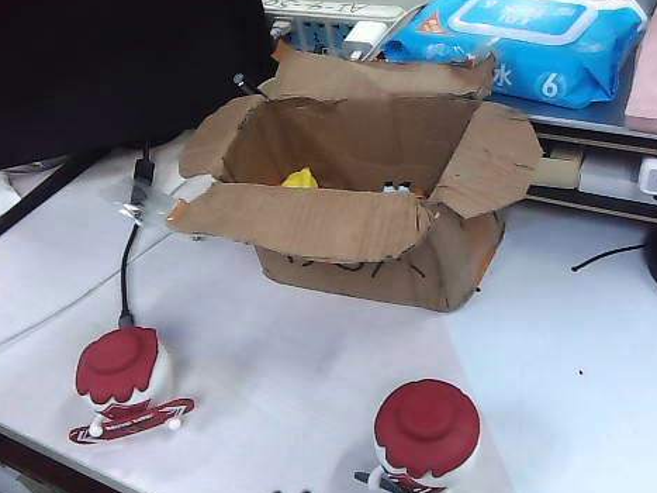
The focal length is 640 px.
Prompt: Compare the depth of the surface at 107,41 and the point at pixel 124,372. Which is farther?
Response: the surface at 107,41

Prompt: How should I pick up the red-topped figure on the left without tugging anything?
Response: Gently, minding the black cable beside it

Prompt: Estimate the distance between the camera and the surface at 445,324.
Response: 20.6 inches

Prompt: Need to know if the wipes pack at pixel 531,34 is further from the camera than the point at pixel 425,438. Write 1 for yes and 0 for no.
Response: 1

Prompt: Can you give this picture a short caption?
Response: Open cardboard box on a cluttered white desk

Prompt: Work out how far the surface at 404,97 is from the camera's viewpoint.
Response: 20.2 inches

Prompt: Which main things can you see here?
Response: An open cardboard box, two red-topped figures, a blue pack, cables

